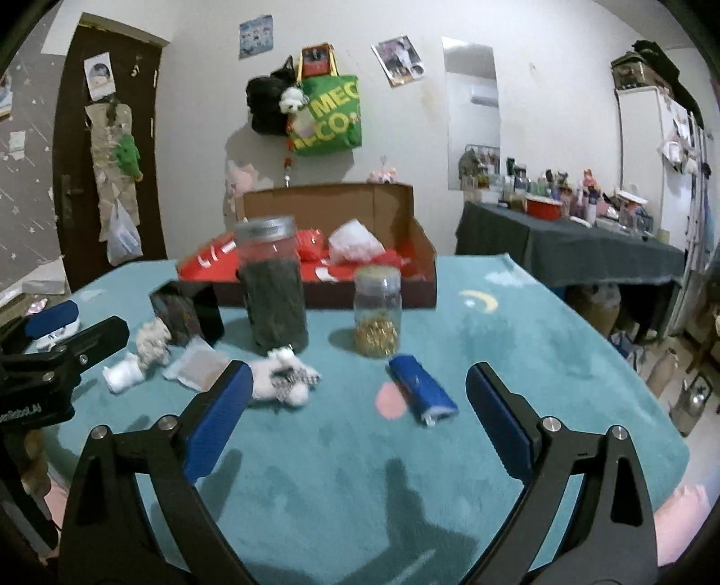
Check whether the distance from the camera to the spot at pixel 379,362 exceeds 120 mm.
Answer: Yes
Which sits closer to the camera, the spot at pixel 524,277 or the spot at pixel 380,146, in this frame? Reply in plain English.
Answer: I'd say the spot at pixel 524,277.
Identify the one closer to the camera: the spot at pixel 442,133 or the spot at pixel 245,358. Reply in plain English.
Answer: the spot at pixel 245,358
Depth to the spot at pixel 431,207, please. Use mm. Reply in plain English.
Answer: It's 1345 mm away.
